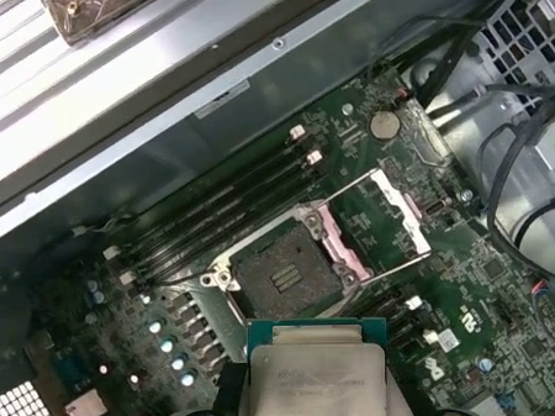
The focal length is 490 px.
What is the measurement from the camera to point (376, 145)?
337mm

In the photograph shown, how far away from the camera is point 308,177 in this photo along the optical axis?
33.4 cm

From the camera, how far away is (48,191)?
19.4cm

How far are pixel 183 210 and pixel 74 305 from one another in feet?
0.327

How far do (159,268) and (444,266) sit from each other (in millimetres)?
194

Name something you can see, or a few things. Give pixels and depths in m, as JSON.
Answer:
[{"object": "cpu cover", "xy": [373, 220], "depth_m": 0.335}]

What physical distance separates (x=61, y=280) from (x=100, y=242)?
3.8cm

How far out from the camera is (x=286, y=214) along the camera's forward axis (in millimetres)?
336

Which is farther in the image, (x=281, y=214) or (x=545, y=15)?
(x=281, y=214)

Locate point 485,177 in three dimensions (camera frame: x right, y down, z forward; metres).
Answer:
(0.149, -0.022, 0.346)

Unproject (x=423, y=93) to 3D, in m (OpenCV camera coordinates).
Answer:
(0.105, -0.082, 0.346)

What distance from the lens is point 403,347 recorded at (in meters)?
0.314

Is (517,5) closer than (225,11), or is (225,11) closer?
(517,5)

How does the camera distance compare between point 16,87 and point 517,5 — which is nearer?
point 517,5

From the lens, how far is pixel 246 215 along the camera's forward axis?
0.337m

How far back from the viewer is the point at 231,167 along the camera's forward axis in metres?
0.339

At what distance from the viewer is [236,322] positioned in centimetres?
33.5

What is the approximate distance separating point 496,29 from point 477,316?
0.630 feet
